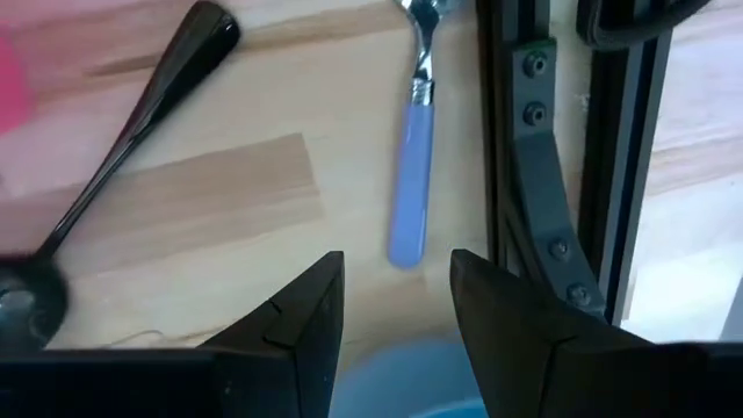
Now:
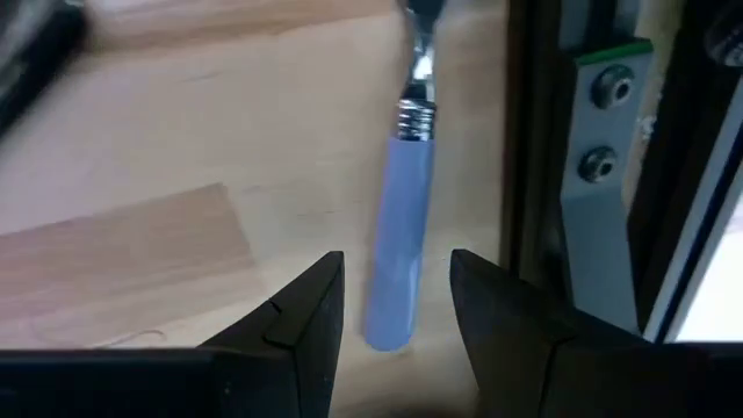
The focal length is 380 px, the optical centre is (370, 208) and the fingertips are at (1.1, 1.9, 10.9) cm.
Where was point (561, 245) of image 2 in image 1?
[517, 170]
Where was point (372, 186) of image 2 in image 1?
[395, 136]
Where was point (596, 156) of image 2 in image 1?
[532, 107]
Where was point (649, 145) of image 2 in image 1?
[588, 115]
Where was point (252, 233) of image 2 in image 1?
[318, 168]
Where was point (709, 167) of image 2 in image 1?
[622, 121]
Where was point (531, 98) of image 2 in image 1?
[492, 75]
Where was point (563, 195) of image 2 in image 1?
[515, 134]
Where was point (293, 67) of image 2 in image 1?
[347, 60]
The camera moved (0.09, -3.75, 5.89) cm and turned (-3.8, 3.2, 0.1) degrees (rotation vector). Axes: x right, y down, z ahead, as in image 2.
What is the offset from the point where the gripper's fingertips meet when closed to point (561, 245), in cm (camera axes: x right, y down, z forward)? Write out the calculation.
In image 1: (517, 170)
Lens distortion: small
Corrected for the turn = (517, 170) rotated by (3.8, -3.2, -0.1) degrees = (494, 145)
Disparity in y = 145 - 245 = -100 px
Pixels from centre = 145 - 208 = -63 px
Depth = (focal length * move down - pixels from centre * move ahead) / disparity = (380 * (-3.75) - (-63) * 5.89) / (-100) = (-1425 - (-371.07)) / (-100) = -1053.93 / (-100) = 10.5 cm
Right of the camera = (x - centre x) * depth / focal length = (561 - 370) * 10.5 / 380 = 5.3 cm
Down from the camera = (y - centre y) * depth / focal length = (245 - 208) * 10.5 / 380 = 1.0 cm
From the fingertips = (right, down, depth) - fingertips = (5.3, 1.0, 10.5) - (1.1, 1.9, 10.9) = (4.2, -0.9, -0.4) cm
If I closed now, would that point be between the fingertips? maybe
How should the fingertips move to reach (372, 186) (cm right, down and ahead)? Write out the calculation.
In image 1: (395, 136)
Lens distortion: small
Corrected for the turn = (395, 136) rotated by (3.8, -3.2, -0.1) degrees = (374, 110)
Disparity in y = 110 - 186 = -76 px
Pixels from centre = 110 - 208 = -98 px
Depth = (focal length * move down - pixels from centre * move ahead) / disparity = (380 * (-3.75) - (-98) * 5.89) / (-76) = (-1425 - (-577.22)) / (-76) = -847.78 / (-76) = 11.2 cm
Right of the camera = (x - centre x) * depth / focal length = (372 - 370) * 11.2 / 380 = 0.1 cm
Down from the camera = (y - centre y) * depth / focal length = (186 - 208) * 11.2 / 380 = -0.6 cm
From the fingertips = (right, down, depth) - fingertips = (0.1, -0.6, 11.2) - (1.1, 1.9, 10.9) = (-1.0, -2.5, 0.3) cm
If I closed now, would that point be between the fingertips? no
